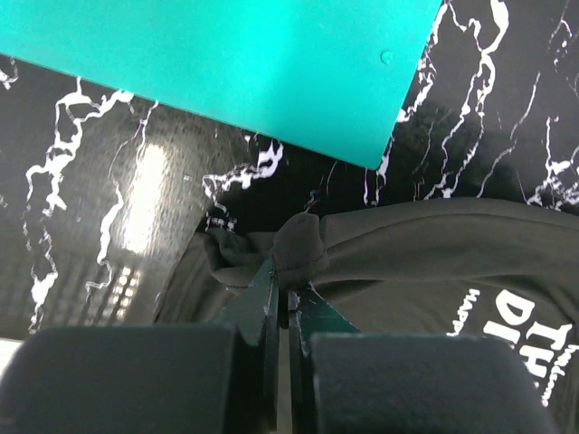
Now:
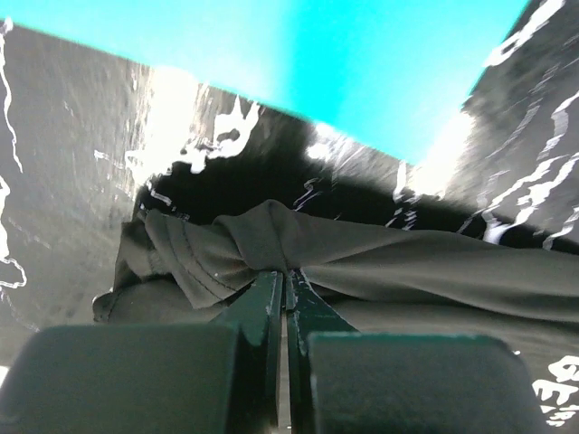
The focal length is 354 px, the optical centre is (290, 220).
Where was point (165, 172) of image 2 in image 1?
[225, 188]
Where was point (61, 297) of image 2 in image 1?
[132, 296]
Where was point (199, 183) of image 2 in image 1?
[246, 195]
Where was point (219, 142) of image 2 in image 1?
[260, 168]
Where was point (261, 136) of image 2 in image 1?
[285, 163]
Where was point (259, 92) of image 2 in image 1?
[286, 135]
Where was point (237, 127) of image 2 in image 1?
[271, 158]
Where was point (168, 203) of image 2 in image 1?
[224, 211]
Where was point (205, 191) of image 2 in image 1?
[249, 200]
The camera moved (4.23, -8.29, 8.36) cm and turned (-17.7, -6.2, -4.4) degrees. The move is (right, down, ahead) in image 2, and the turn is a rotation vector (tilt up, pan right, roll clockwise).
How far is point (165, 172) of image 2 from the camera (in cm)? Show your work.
Same point in image 1: (225, 188)
Lens distortion: small
With the camera's turn undone = (225, 188) rotated by (17.7, 6.2, 4.4) degrees = (268, 68)
Disparity in y = 68 - 172 = -104 px
Pixels from centre = 68 - 220 = -152 px
Depth = (focal length · move down - pixels from centre · move ahead) / disparity = (354 · (-8.29) - (-152) · 8.36) / (-104) = (-2934.66 - (-1270.72)) / (-104) = -1663.94 / (-104) = 16.0 cm
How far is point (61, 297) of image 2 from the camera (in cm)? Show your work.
Same point in image 1: (132, 296)
Lens distortion: small
With the camera's turn undone = (132, 296) rotated by (17.7, 6.2, 4.4) degrees = (177, 174)
Disparity in y = 174 - 297 = -123 px
Pixels from centre = 174 - 220 = -46 px
Depth = (focal length · move down - pixels from centre · move ahead) / disparity = (354 · (-8.29) - (-46) · 8.36) / (-123) = (-2934.66 - (-384.56)) / (-123) = -2550.1 / (-123) = 20.7 cm
